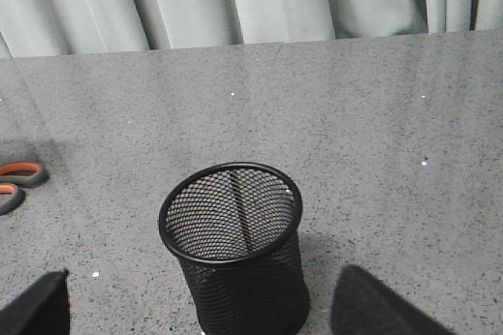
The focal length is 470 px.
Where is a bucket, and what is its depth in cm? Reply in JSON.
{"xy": [245, 261], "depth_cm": 26.2}
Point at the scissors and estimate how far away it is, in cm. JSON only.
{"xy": [3, 185], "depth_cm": 51.2}
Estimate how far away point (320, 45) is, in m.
0.63
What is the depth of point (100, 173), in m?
0.52
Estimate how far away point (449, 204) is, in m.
0.38
